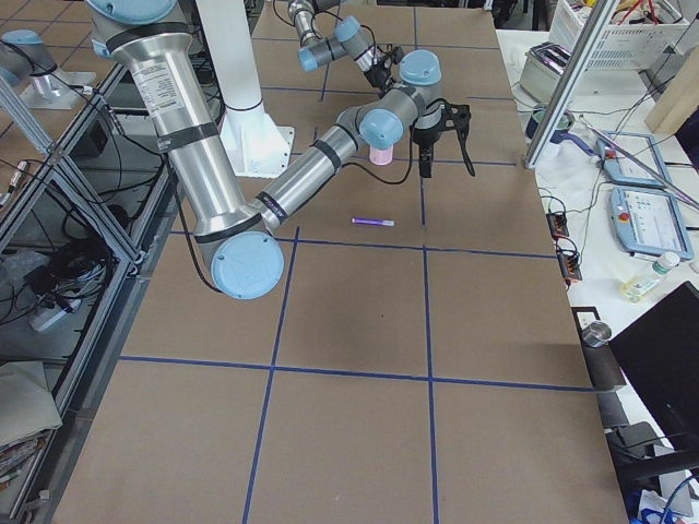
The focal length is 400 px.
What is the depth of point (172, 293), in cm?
114.7
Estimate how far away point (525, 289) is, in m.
1.155
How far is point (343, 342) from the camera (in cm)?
106.3
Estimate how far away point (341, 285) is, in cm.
116.2
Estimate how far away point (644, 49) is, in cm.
190.7
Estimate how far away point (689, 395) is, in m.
0.803
